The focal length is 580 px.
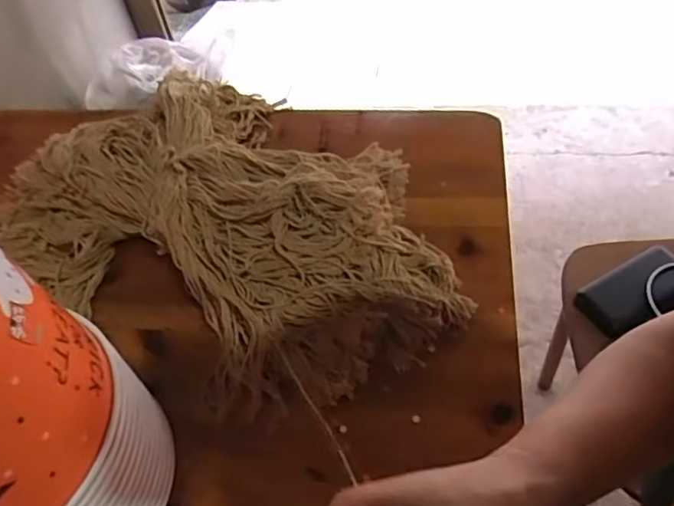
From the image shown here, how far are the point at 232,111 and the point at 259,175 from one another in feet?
0.490

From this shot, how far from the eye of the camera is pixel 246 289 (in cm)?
44.0

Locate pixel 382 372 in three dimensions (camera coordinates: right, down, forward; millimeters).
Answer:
(33, 86, 420)

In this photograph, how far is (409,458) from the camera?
0.388 meters

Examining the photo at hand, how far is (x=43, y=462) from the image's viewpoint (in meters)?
0.272

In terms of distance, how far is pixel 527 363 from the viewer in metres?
1.167

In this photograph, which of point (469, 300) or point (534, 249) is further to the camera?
point (534, 249)

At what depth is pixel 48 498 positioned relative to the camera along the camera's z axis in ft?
0.913

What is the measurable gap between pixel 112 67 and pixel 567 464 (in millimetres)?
1214

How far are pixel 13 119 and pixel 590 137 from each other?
1.396m

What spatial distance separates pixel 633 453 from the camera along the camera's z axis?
1.035 ft

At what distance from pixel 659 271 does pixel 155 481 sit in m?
0.692

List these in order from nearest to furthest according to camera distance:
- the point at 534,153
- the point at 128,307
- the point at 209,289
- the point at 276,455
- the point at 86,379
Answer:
the point at 86,379 → the point at 276,455 → the point at 209,289 → the point at 128,307 → the point at 534,153

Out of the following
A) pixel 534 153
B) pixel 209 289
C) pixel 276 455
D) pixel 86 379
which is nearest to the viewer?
pixel 86 379

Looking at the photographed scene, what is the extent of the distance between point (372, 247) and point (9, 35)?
3.284 ft

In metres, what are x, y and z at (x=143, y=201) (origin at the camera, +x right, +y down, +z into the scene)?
(-0.164, -0.044, 0.491)

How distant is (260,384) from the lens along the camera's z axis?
41.6 cm

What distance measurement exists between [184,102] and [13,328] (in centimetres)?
32.4

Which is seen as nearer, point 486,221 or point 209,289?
point 209,289

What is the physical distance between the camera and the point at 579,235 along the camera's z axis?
1379 millimetres

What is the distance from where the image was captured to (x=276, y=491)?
0.379 meters

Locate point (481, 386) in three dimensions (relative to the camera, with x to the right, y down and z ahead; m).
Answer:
(0.102, 0.094, 0.409)

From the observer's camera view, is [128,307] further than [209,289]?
Yes
